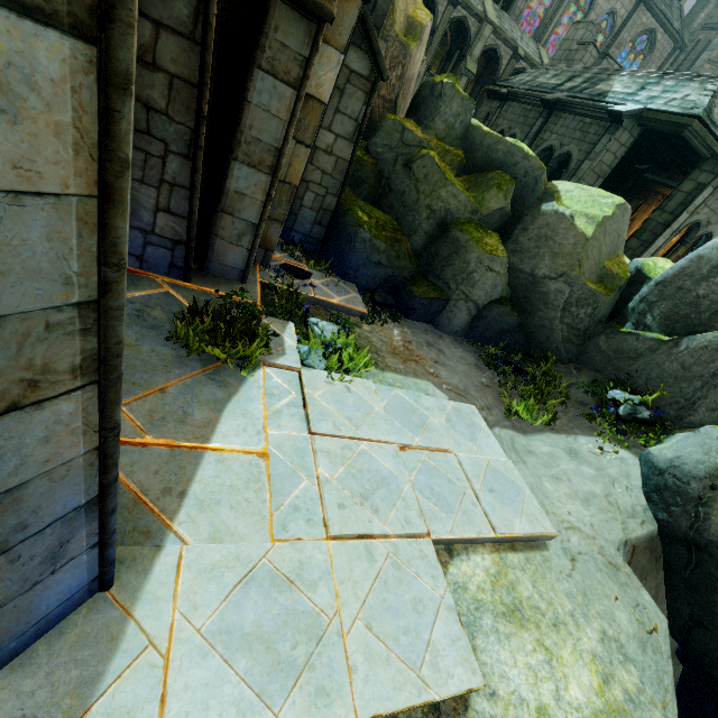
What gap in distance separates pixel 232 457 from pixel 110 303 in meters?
2.38

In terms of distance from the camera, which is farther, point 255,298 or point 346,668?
point 255,298

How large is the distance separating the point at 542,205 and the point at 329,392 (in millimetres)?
7809

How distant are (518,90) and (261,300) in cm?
1809

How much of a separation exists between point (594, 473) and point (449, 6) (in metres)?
30.0

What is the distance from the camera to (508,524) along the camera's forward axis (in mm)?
4375

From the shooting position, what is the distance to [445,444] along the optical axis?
5.02 meters

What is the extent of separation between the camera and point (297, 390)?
4.49 m

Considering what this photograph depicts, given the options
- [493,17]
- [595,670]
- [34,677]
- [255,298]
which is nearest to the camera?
[34,677]

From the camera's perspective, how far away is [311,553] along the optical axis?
9.73 ft

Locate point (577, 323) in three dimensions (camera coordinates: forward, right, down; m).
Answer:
(8.22, 5.00, -0.81)

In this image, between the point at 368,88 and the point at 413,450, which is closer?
the point at 413,450

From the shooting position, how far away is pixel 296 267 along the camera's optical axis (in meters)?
7.30

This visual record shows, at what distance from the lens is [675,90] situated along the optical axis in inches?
465

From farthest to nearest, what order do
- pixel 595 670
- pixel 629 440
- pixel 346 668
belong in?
1. pixel 629 440
2. pixel 595 670
3. pixel 346 668

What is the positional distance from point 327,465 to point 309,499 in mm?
449

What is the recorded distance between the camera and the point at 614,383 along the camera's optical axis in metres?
7.45

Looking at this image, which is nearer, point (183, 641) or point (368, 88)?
point (183, 641)

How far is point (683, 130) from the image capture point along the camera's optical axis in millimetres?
10844

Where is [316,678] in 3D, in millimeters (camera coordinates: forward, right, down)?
(2357, -276, 2096)

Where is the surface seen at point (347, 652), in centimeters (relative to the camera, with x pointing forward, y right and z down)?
(257, -8, 210)

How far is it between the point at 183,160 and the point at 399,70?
768 centimetres

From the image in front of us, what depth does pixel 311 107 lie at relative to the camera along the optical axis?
5336 millimetres
